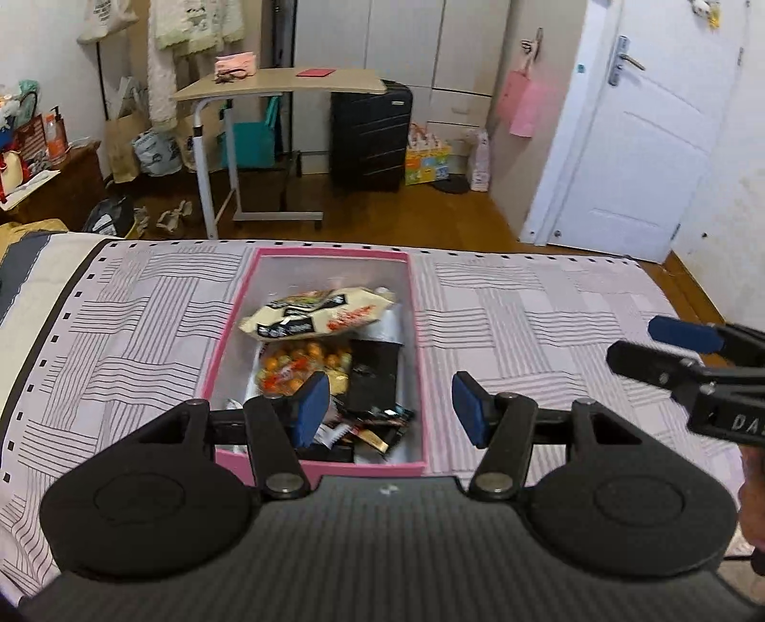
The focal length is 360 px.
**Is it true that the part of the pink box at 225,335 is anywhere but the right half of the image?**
Yes

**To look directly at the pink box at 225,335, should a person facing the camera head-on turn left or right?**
Right

